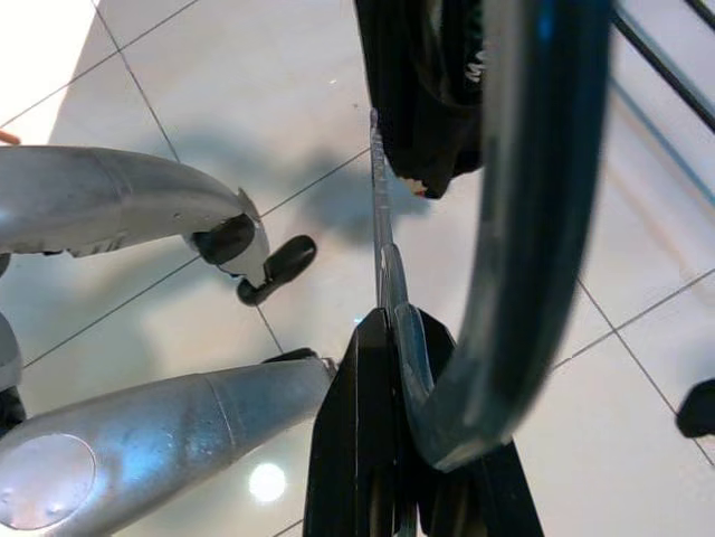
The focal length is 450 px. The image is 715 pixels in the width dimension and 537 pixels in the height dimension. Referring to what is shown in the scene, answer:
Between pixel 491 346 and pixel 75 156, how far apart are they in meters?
0.426

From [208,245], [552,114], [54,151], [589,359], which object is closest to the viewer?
[552,114]

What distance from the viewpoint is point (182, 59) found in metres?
0.940

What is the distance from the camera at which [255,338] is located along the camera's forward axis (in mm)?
839

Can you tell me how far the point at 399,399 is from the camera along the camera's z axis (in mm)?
73

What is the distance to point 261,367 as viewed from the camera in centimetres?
42.6

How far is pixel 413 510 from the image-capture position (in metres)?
0.067

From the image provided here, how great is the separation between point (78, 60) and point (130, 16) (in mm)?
144

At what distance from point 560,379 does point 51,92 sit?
1.153 meters

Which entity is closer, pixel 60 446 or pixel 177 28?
pixel 60 446

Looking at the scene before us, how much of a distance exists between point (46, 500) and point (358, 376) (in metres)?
0.279

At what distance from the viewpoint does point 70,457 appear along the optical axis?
27.3 cm

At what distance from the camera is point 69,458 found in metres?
0.273

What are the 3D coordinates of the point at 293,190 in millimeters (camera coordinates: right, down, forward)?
(-119, -137, 866)

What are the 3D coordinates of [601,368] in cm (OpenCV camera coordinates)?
(41.5, 17.7, 77.5)

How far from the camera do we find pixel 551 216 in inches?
2.12

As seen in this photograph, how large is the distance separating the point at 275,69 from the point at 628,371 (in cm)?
85.4

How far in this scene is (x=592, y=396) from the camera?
30.27 inches

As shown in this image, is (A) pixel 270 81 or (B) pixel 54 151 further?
(A) pixel 270 81

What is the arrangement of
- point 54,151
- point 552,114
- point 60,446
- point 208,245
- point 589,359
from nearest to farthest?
point 552,114 → point 60,446 → point 54,151 → point 208,245 → point 589,359

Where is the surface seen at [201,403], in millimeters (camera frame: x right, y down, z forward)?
(-116, 105, 344)

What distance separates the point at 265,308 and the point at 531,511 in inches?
31.66

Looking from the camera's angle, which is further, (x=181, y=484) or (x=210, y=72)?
(x=210, y=72)
